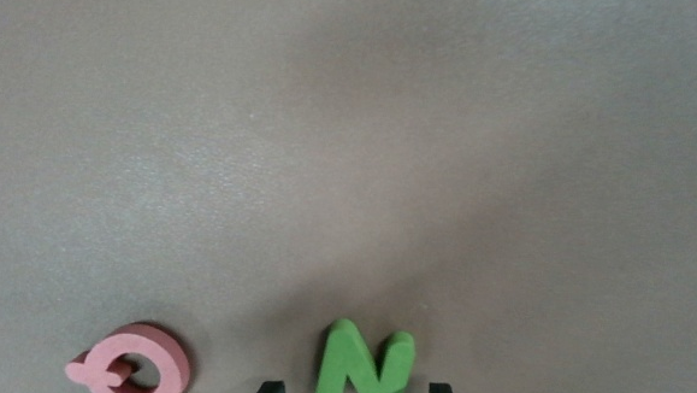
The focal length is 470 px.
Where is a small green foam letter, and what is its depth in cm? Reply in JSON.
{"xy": [347, 359], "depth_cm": 15.6}
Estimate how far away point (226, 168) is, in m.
0.147
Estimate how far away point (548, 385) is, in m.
0.169
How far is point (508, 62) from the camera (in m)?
0.140
